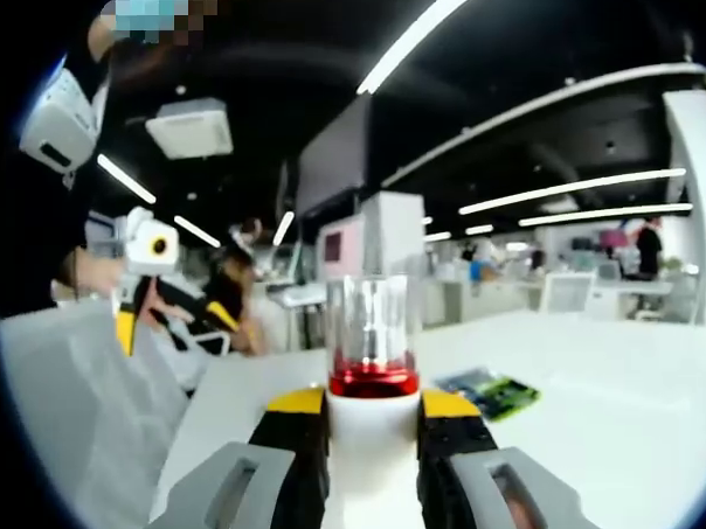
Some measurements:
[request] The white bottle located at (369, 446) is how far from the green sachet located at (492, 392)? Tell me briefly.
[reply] About 0.325 metres.
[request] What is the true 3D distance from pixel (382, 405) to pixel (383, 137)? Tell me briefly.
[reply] Close to 3.573 metres.
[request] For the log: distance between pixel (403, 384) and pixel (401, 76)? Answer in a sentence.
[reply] The distance is about 2.738 metres.
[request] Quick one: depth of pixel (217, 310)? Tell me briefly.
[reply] Looks like 0.288 metres.
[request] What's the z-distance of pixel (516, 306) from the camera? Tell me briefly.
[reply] Maybe 2.126 metres.
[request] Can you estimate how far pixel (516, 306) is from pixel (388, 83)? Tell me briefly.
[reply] About 2.680 metres.
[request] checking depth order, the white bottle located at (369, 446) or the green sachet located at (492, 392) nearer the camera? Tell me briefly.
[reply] Going with the white bottle.
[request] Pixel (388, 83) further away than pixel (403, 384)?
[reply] yes
